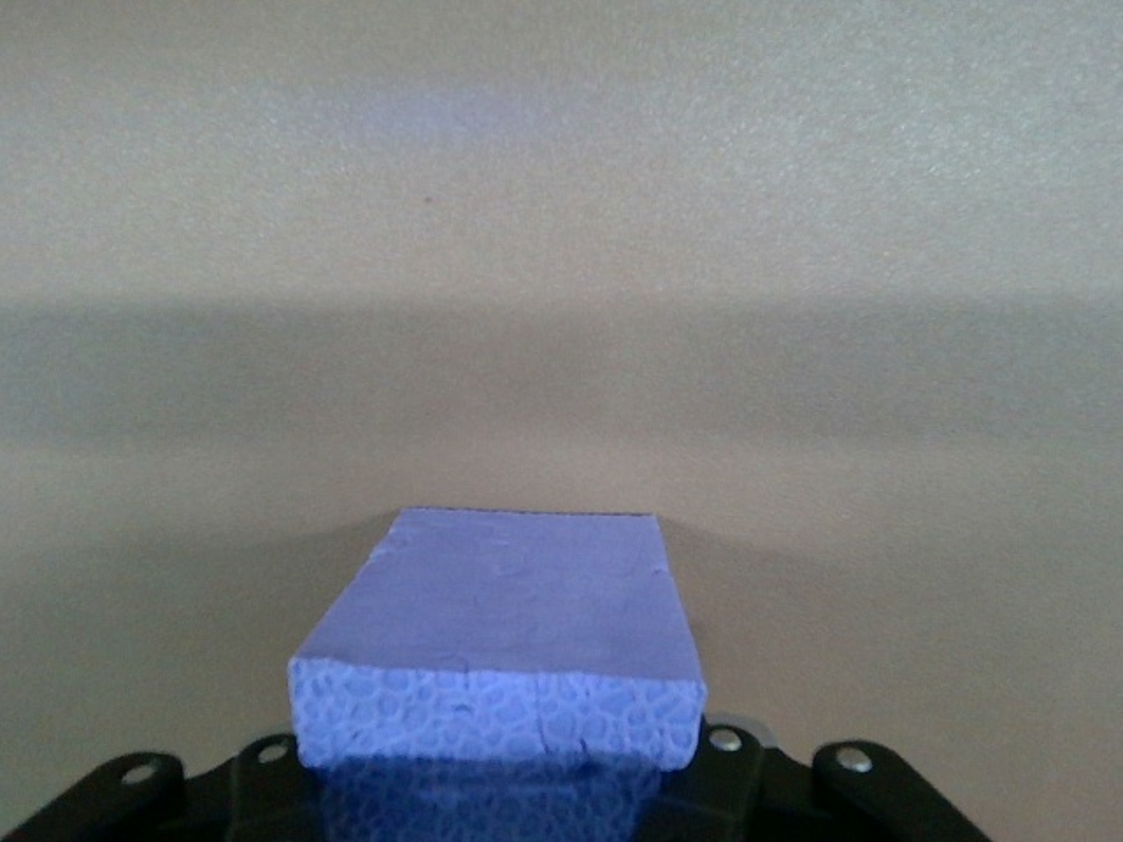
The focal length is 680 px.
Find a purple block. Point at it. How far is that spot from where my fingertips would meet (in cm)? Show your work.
Where the fingertips would meet: pixel (521, 670), depth: about 16.4 cm
Purple block: pixel (493, 635), depth: about 10.4 cm
Forward = object depth - fingertip depth = 10.4 - 16.4 = -6.0 cm
Right of the fingertips: about 0.0 cm
Down from the fingertips: about -2.7 cm
Total distance = sqrt(forward^2 + right^2 + down^2) = sqrt((-6.0)^2 + 0.0^2 + (-2.7)^2) = 6.6 cm
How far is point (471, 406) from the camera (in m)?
0.15
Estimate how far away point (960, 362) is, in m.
0.15
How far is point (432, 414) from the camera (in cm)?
15.2
